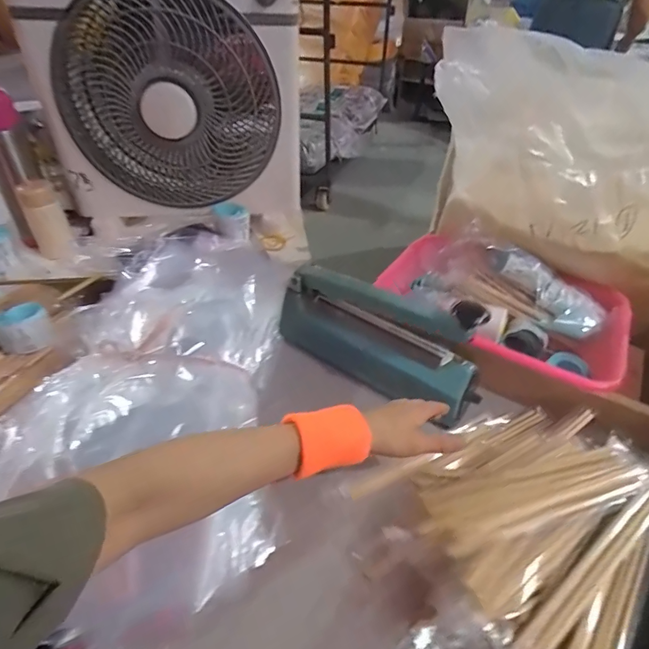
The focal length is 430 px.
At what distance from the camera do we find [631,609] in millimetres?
371

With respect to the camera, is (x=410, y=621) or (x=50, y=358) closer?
(x=410, y=621)

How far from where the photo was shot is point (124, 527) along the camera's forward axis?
322 mm

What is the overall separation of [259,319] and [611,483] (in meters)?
0.433

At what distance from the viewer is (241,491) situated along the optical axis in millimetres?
377

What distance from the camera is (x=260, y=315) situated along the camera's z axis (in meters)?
0.585

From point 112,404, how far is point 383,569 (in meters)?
0.334

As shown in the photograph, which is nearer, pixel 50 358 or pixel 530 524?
pixel 530 524

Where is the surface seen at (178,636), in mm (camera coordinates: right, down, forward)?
(-133, 282, 405)

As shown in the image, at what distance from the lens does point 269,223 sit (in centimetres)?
76.2

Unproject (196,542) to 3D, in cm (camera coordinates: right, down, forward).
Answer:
(-12.8, 21.4, 43.6)

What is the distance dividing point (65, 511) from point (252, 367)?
296mm

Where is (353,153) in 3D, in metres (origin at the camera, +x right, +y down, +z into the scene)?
(0.144, -0.875, 2.112)

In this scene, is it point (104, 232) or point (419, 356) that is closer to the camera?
point (419, 356)

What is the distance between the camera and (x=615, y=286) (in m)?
0.681

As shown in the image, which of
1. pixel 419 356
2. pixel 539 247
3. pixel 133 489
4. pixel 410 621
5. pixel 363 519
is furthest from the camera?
pixel 539 247

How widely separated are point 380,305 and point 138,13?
52.6cm

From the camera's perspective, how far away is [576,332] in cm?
67.9

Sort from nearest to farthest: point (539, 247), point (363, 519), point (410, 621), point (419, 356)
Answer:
point (410, 621), point (363, 519), point (419, 356), point (539, 247)

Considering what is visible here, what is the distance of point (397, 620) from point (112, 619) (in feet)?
0.868

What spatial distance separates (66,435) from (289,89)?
1.870 ft

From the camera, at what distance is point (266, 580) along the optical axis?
1.446ft

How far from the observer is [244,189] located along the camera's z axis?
2.420 ft
